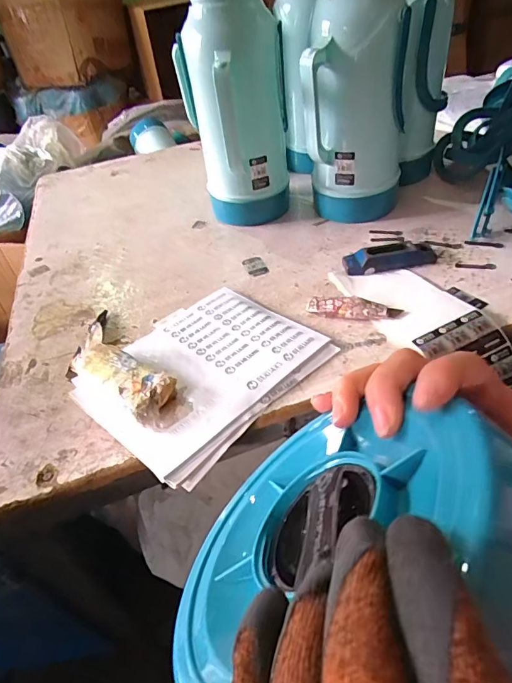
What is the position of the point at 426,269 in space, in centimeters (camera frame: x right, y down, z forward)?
(25.3, -10.7, 61.7)

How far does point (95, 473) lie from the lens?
1.393 ft

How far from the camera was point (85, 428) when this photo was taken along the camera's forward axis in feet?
1.531

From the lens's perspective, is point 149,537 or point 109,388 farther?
point 149,537

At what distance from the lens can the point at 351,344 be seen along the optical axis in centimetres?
51.8

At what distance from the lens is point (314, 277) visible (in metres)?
0.645

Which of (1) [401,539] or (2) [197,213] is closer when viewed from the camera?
(1) [401,539]

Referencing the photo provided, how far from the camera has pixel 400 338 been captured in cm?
51.1

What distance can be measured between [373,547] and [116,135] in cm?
212.2

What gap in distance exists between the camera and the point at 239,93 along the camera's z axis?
28.18 inches

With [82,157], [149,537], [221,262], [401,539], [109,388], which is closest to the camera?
[401,539]

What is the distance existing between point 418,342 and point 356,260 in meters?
0.190

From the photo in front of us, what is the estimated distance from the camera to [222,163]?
0.710 meters

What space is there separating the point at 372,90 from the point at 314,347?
465 millimetres

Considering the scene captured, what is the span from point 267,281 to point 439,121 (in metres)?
0.718

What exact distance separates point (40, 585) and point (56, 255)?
543 mm

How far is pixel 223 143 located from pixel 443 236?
393 millimetres

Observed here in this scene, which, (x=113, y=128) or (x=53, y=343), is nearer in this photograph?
(x=53, y=343)

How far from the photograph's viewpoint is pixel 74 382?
51.3 centimetres

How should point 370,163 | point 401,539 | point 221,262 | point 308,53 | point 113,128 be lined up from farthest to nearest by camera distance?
point 113,128, point 370,163, point 221,262, point 308,53, point 401,539

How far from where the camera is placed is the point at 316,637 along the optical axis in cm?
10.9

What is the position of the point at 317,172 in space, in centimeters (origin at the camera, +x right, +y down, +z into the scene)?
(10.9, -29.9, 72.9)

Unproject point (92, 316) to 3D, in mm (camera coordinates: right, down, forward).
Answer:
(-246, -38, 630)
